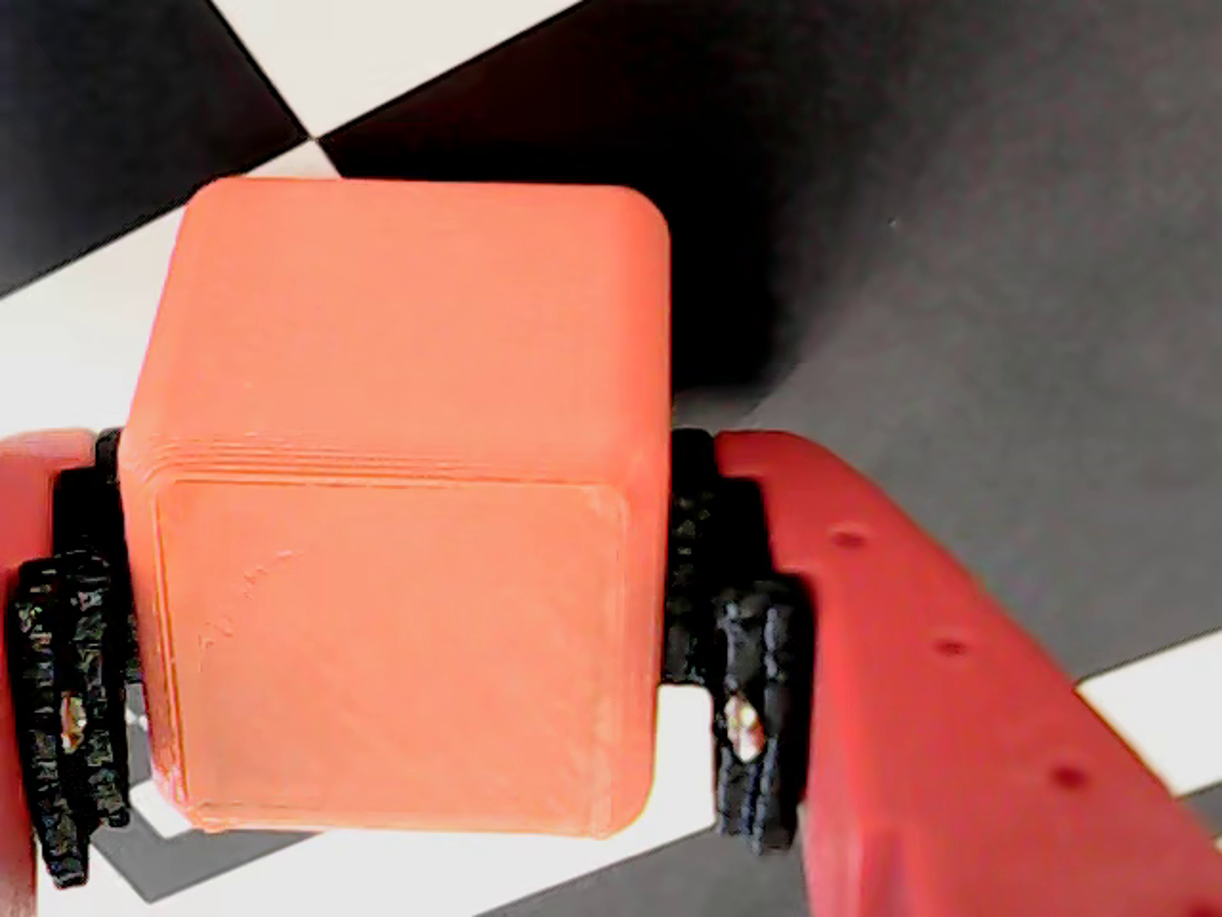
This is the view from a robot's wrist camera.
> Looking at the orange cube at x=396, y=463, how wide is it in m? Number only.
0.046
> Tell me which of the orange cube at x=396, y=463 and the checkered marker board sits nearer to the lens.
orange cube
